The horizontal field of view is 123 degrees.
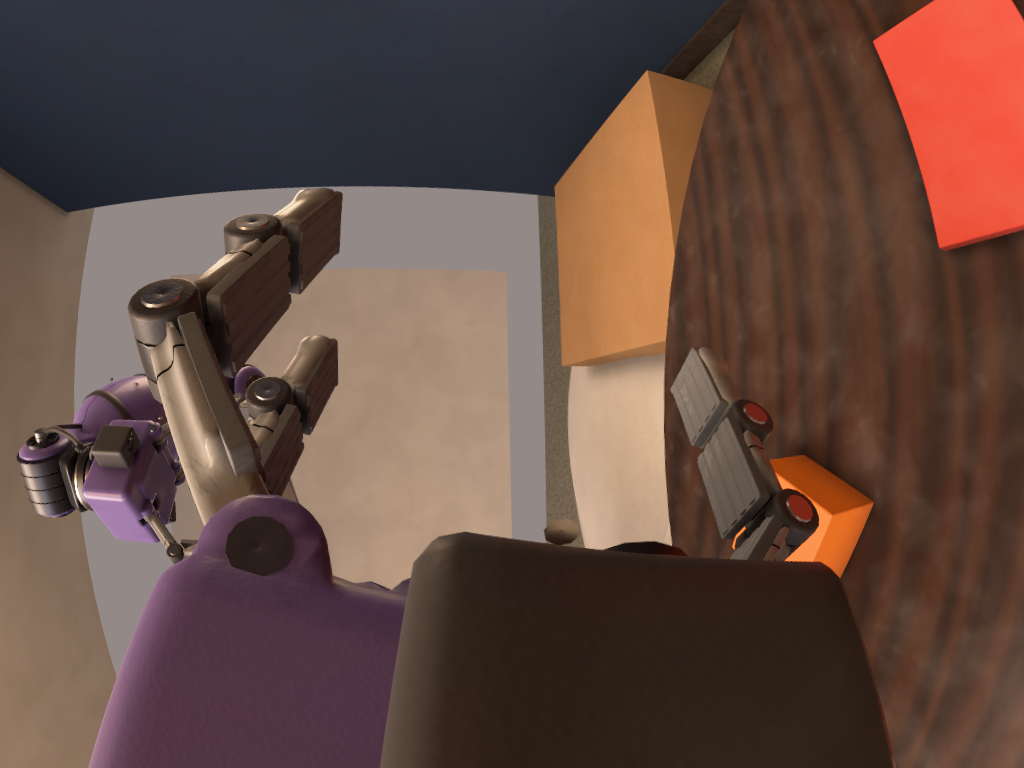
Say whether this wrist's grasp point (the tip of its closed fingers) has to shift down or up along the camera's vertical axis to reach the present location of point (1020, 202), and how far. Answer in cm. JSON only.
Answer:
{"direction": "up", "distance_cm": 9.4}

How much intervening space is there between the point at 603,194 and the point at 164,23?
1286 millimetres

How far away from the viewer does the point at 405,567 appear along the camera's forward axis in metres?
3.285

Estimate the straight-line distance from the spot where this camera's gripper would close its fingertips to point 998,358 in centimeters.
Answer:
31.0

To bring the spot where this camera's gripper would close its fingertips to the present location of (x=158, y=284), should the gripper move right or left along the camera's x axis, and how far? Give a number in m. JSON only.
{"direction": "left", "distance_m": 0.068}

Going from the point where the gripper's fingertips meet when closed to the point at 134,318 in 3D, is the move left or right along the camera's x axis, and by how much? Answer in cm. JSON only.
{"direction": "left", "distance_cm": 6.8}

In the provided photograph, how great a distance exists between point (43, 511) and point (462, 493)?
320.2cm

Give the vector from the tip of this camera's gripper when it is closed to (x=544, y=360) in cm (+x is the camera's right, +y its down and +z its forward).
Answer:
(18.2, -11.7, 253.0)

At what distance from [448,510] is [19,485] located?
2.769 m

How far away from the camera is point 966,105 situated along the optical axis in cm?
17.1

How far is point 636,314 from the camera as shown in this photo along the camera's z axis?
0.991 metres

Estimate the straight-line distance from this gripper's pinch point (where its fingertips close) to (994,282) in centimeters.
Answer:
31.3

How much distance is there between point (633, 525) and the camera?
1.208 m

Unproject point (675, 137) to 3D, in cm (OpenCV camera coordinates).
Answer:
(33.8, -51.0, 85.7)

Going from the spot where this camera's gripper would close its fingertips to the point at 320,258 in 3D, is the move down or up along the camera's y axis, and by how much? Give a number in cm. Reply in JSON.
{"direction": "up", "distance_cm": 2.0}

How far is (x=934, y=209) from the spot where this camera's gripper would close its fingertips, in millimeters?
312

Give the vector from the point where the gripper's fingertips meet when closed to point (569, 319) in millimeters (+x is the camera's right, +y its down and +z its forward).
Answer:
(168, -175, 1234)

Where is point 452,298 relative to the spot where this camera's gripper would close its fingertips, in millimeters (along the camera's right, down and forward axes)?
(-440, -616, 3313)

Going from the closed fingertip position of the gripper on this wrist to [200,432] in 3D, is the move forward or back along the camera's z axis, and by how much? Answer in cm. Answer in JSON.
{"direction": "back", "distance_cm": 9.9}

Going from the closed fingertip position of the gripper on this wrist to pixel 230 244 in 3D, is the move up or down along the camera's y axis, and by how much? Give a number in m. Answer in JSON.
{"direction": "up", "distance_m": 0.018}
